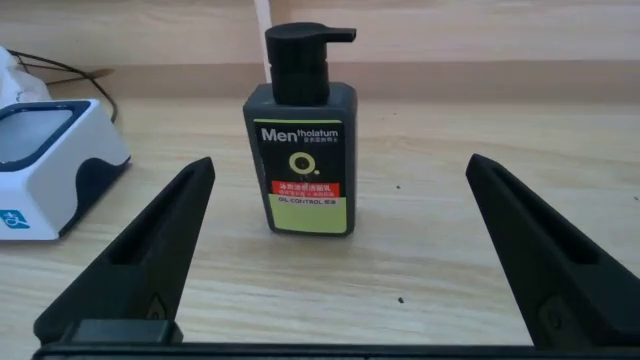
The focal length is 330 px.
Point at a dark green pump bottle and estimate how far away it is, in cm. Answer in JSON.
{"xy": [299, 150], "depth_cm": 19.9}
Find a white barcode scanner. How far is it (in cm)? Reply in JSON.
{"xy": [45, 171], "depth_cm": 24.4}
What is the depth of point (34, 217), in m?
0.243
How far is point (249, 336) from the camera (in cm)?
19.4
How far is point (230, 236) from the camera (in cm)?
26.0
